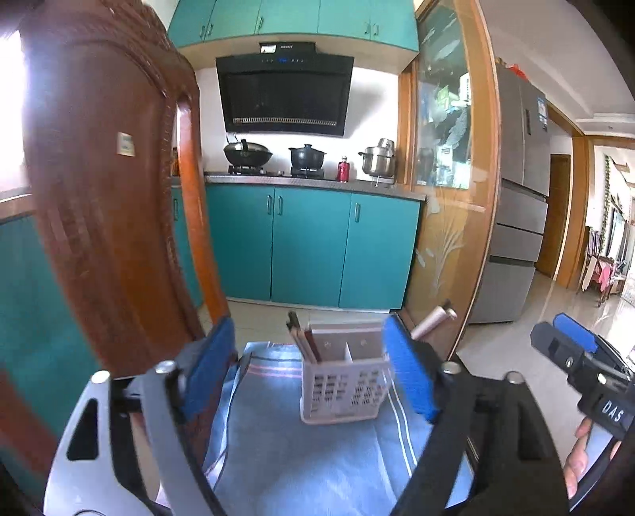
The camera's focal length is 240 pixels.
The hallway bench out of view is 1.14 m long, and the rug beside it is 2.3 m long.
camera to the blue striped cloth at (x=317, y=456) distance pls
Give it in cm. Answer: Seen from the camera, the blue striped cloth at (x=317, y=456) lies at a depth of 26.2 centimetres.
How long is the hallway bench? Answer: 1.14 m
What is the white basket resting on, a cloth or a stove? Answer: Cloth
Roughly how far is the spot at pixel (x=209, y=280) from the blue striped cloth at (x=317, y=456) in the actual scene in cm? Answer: The estimated distance from the blue striped cloth at (x=317, y=456) to the spot at pixel (x=209, y=280) is 31.7 centimetres.
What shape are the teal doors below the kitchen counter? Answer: The teal doors are rectangular.
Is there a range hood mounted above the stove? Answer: Yes, a black range hood is mounted above the stove.
